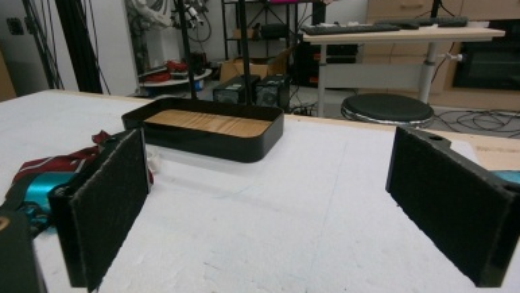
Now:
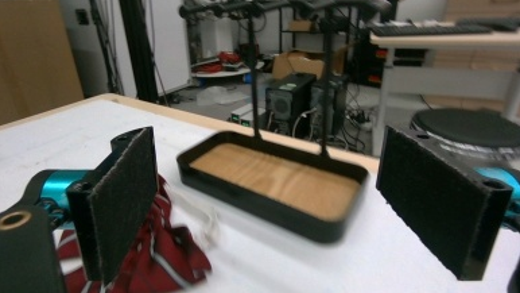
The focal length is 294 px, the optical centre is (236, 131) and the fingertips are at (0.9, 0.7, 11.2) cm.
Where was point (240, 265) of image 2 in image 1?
[179, 181]
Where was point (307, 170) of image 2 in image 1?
[238, 119]
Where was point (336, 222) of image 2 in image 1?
[253, 137]
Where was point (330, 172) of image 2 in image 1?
[256, 119]
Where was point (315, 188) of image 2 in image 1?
[243, 128]
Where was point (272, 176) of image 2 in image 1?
[208, 125]
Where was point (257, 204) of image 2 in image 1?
[196, 145]
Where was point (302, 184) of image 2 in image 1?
[232, 127]
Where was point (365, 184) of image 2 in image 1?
[280, 121]
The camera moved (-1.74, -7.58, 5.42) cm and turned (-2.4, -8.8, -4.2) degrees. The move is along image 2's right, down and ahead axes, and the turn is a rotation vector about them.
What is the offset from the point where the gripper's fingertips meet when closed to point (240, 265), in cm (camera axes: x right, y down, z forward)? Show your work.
Match in image 1: (179, 181)
Lens distortion: small
Without the rotation = (179, 181) rotated by (2.4, 8.8, 4.2) degrees = (222, 165)
Disparity in y = 165 - 265 = -100 px
Pixels from centre = 165 - 131 = 34 px
Depth = (focal length × move down - pixels from centre × move ahead) / disparity = (294 × (-7.58) - 34 × 5.42) / (-100) = (-2228.52 - 184.28) / (-100) = -2412.8 / (-100) = 24.1 cm
Right of the camera = (x - centre x) × depth / focal length = (240 - 236) × 24.1 / 294 = 0.3 cm
Down from the camera = (y - centre y) × depth / focal length = (265 - 131) × 24.1 / 294 = 11.0 cm
Offset = (right, down, depth) - fingertips = (0.3, 11.0, 24.1) - (0.9, 0.7, 11.2) = (-0.6, 10.3, 12.9) cm
Between the fingers? no
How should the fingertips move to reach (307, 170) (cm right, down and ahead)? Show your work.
Match in image 1: (238, 119)
Lens distortion: small
Without the rotation = (238, 119) rotated by (2.4, 8.8, 4.2) degrees = (285, 108)
Disparity in y = 108 - 170 = -62 px
Pixels from centre = 108 - 131 = -23 px
Depth = (focal length × move down - pixels from centre × move ahead) / disparity = (294 × (-7.58) - (-23) × 5.42) / (-62) = (-2228.52 - (-124.66)) / (-62) = -2103.86 / (-62) = 33.9 cm
Right of the camera = (x - centre x) × depth / focal length = (307 - 236) × 33.9 / 294 = 8.2 cm
Down from the camera = (y - centre y) × depth / focal length = (170 - 131) × 33.9 / 294 = 4.5 cm
Offset = (right, down, depth) - fingertips = (8.2, 4.5, 33.9) - (0.9, 0.7, 11.2) = (7.3, 3.8, 22.7) cm
Between the fingers? no
